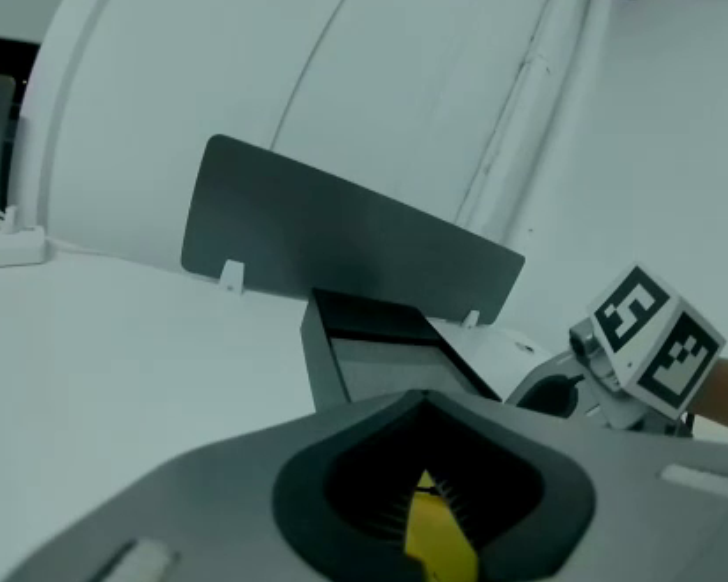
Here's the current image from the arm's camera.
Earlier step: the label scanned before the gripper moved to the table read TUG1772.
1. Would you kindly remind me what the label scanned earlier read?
TUG1772
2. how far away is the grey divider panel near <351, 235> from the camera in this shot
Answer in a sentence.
The distance from the camera to the grey divider panel near <351, 235> comes out to 0.501 meters.
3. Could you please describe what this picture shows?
A tilted wrist or gripper camera view shows a white surface with a dark grey panel standing on it, an open dark box in front of the panel, a cube with black-and-white markers on the right, and a grey gripper part with something yellow in the foreground.
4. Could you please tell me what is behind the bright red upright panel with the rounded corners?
The panel is dark grey, not red; a pale wall is behind it.
